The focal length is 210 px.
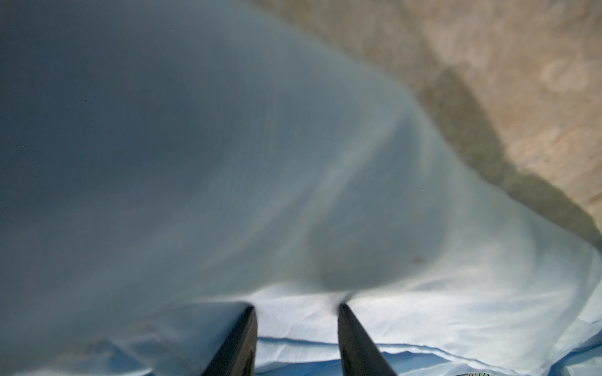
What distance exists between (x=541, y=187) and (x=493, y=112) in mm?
51

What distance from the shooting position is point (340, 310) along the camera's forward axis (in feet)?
0.290

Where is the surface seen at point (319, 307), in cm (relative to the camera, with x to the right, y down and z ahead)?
(1.0, 4.8, 9.4)

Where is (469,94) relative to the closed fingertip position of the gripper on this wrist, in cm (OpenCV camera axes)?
(4.4, -7.4, -4.1)

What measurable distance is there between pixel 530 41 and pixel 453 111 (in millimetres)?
17

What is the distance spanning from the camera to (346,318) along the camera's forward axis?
0.082 m

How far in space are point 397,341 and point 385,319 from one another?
0.030 metres

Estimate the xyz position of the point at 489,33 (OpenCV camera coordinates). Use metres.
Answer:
(0.040, -0.031, 0.044)

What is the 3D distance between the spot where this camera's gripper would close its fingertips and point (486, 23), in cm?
10.5

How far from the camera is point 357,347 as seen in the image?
2.68 inches

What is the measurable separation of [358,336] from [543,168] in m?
0.085

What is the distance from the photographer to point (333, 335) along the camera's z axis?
11.1 cm

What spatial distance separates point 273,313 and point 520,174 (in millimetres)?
106

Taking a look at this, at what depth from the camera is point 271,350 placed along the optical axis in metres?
0.111

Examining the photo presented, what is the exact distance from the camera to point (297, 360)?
0.387 ft

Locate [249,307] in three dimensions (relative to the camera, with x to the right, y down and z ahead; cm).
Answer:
(-1.9, 4.4, 8.8)

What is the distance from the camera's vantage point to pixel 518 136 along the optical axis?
0.203 ft

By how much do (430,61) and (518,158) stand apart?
4.9cm

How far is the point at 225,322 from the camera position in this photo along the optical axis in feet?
0.289

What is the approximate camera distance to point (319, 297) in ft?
0.295
